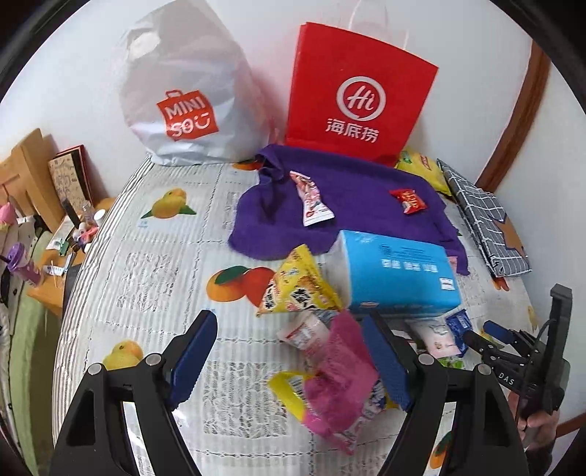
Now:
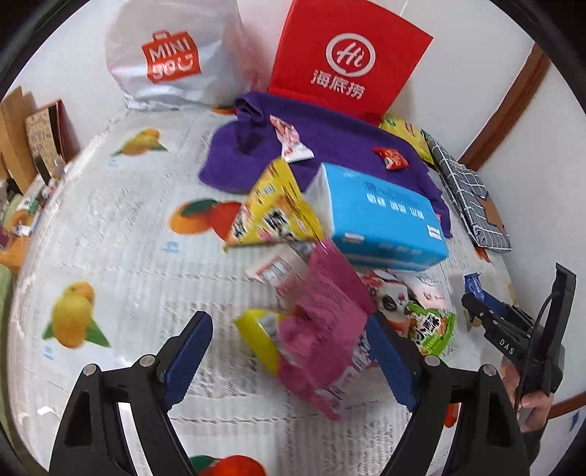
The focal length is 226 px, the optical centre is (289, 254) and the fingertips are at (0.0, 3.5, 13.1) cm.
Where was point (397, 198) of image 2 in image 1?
[412, 256]
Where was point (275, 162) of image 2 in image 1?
[297, 248]
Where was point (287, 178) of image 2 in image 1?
[308, 261]
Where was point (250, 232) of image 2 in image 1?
[279, 305]
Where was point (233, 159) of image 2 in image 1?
[259, 227]
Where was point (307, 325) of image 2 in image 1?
[327, 385]
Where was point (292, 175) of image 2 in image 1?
[313, 260]
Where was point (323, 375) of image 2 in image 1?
[339, 423]
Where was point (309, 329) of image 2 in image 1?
[328, 388]
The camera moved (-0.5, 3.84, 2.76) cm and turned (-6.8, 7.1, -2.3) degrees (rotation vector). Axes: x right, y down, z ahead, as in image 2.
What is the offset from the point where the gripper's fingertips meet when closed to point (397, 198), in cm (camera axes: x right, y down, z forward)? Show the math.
In image 1: (412, 256)
Lens distortion: too large to triangulate
Depth by eye ≈ 21.3 cm
Right of the camera ≈ 11.5 cm
Down from the camera ≈ -5.9 cm
From the fingertips = (right, down, depth) - fingertips = (11.5, -5.9, 21.3) - (0.0, 3.5, 13.1) = (11.5, -9.4, 8.2) cm
If I closed now, would that point be between the fingertips? no
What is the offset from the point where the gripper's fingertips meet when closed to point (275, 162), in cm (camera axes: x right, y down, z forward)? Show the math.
In image 1: (297, 248)
Lens distortion: too large to triangulate
Depth by eye ≈ 14.9 cm
Right of the camera ≈ -1.0 cm
Down from the camera ≈ -6.4 cm
From the fingertips = (right, down, depth) - fingertips = (-1.0, -6.4, 14.9) - (0.0, 3.5, 13.1) = (-1.0, -9.9, 1.8) cm
If I closed now, would that point be between the fingertips? no
